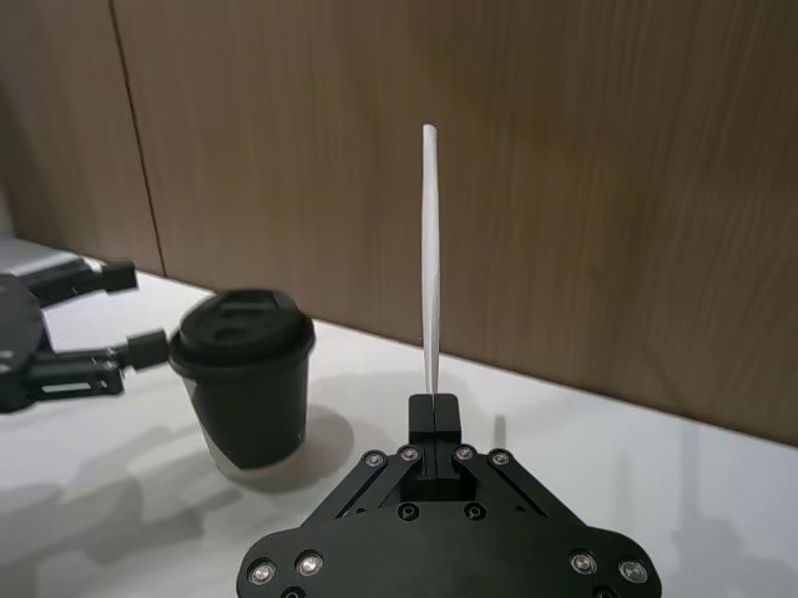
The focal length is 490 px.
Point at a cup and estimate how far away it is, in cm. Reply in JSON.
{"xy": [240, 349], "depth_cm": 27.5}
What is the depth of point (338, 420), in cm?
37.8
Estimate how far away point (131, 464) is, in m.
0.332
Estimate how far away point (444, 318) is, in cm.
45.4
